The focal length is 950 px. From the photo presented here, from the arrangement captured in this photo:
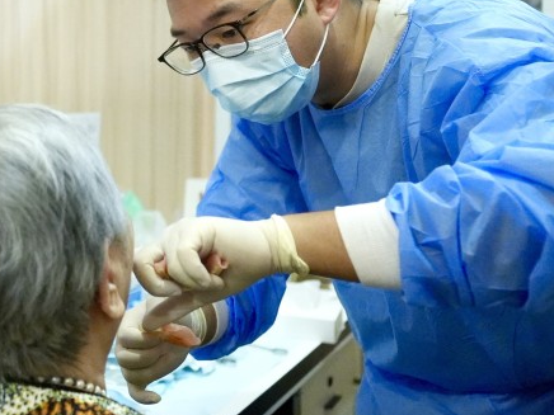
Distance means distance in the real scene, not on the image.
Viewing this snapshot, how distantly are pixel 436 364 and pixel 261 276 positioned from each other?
0.39 m

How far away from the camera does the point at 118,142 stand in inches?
103

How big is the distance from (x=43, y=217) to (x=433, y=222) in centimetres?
38

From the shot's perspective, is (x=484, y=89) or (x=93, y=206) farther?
(x=484, y=89)

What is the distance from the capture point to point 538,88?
1.08 meters

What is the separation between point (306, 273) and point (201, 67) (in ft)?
1.41

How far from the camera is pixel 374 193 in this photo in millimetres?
1363

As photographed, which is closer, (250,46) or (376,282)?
(376,282)

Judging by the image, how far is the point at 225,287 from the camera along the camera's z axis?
109 centimetres

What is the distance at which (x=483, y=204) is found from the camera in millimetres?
956

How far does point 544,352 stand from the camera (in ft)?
4.16

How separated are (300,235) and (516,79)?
30 cm

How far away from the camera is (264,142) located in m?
1.51

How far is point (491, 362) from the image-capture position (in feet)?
4.30

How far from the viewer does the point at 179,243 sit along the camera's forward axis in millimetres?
1046

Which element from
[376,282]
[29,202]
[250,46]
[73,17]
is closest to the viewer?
[29,202]

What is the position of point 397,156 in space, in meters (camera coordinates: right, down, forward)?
(0.16, -0.07, 1.34)

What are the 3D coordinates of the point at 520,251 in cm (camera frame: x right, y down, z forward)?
(23, 4, 96)

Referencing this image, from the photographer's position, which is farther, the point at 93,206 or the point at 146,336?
the point at 146,336

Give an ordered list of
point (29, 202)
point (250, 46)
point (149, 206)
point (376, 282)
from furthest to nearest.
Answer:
point (149, 206)
point (250, 46)
point (376, 282)
point (29, 202)

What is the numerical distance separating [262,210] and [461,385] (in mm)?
385

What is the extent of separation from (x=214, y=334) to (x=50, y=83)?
1.09 meters

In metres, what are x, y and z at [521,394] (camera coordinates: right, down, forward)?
(0.32, 0.25, 1.34)
